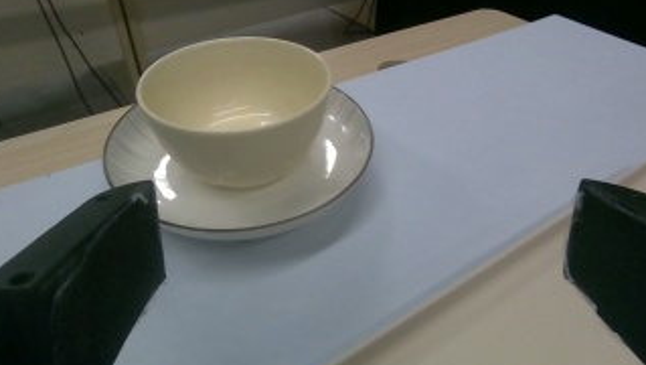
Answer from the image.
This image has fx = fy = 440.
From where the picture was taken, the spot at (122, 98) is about 1390 mm away.
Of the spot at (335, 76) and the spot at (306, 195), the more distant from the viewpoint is the spot at (335, 76).
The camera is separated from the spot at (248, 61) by 316 mm.
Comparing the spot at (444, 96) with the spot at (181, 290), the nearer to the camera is the spot at (181, 290).
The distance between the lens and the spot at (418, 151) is 339 mm.
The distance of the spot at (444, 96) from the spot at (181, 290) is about 285 mm.
